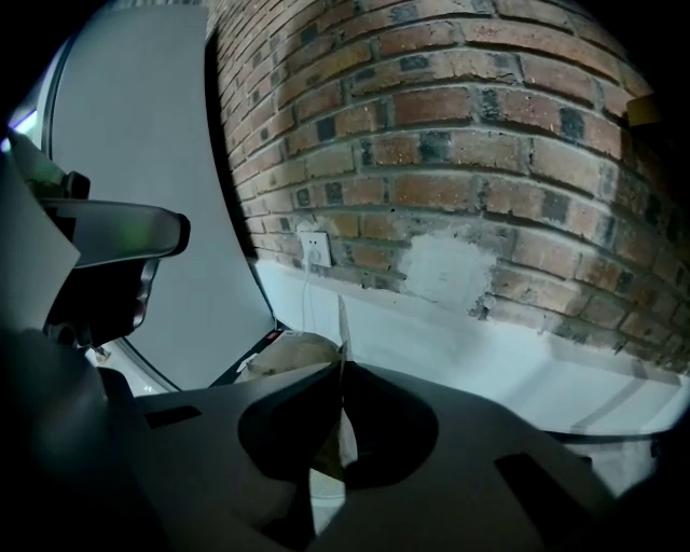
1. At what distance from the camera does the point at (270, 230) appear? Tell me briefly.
48.2 cm.
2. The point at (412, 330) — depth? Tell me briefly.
Roughly 31.3 cm.
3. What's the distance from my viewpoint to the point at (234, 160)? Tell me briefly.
That's 40.8 cm.
